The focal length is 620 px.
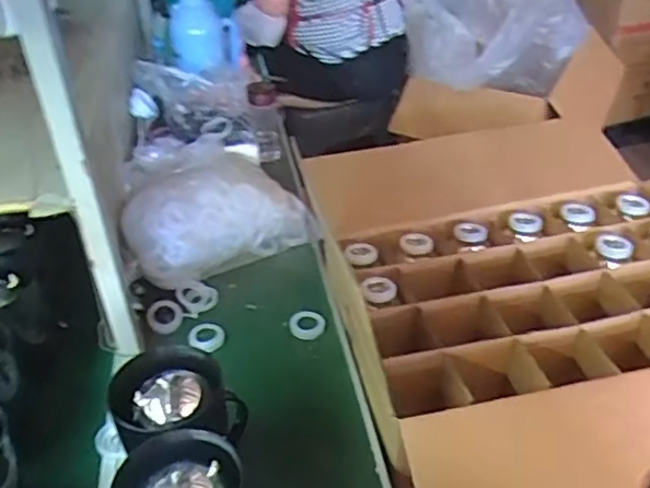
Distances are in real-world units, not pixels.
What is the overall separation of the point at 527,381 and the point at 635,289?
0.256 metres

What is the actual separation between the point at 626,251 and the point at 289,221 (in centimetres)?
57.7

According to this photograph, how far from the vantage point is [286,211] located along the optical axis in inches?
43.11

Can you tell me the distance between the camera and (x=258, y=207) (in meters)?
1.060

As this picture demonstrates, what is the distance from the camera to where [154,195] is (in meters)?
1.007

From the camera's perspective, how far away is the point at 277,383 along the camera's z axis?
3.057ft

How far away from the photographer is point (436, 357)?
0.890 meters

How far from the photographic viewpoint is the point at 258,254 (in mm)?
1114

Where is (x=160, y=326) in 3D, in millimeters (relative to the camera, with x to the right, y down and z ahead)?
(-255, 128, 962)

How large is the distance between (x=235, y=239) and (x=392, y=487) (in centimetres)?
46.5

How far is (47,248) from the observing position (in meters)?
0.886

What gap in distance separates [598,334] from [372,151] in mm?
619

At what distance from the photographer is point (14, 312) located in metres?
0.817

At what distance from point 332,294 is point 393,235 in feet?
0.594

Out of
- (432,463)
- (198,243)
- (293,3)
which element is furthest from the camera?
(293,3)

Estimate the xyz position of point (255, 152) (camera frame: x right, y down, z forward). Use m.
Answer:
(-0.126, -0.165, 1.123)

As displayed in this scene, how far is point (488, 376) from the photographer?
0.954 metres

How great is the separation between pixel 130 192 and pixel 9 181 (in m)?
0.316

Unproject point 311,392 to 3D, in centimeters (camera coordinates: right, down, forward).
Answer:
(-2.1, 22.3, 93.4)

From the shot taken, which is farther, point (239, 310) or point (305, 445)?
point (239, 310)

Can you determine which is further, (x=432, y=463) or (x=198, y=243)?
(x=198, y=243)

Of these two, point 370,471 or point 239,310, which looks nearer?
point 370,471

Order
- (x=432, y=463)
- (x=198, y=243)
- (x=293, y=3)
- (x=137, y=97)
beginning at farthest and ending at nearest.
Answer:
1. (x=293, y=3)
2. (x=137, y=97)
3. (x=198, y=243)
4. (x=432, y=463)
